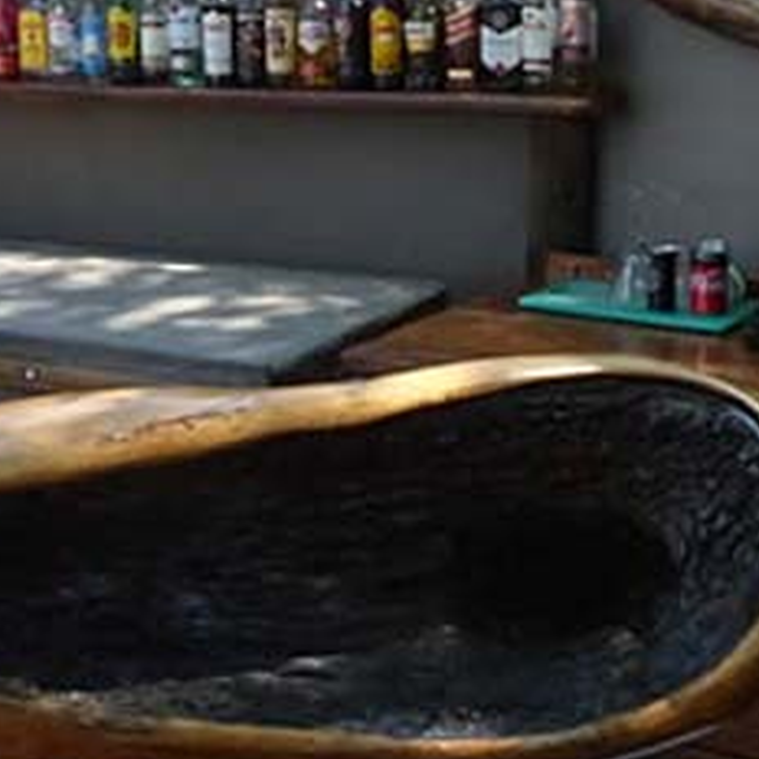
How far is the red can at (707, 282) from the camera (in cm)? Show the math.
Edge pixels: (710, 238), (710, 316)
True size ≈ 11.3 cm
Size in the image = 316 - 238 = 78 px
Focal length ≈ 1460 px
Depth = focal length × true size / size in the image = 1460 × 11.3 / 78 = 211.5 cm
